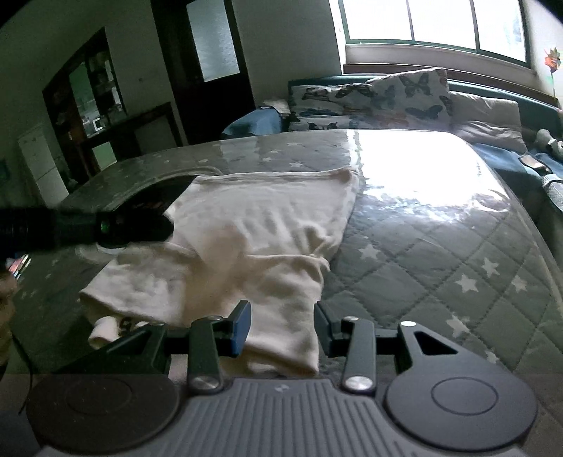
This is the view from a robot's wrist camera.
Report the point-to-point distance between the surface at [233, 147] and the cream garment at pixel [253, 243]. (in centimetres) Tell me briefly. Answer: Looks like 42.3 cm.
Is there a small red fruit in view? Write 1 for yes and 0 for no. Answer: 0
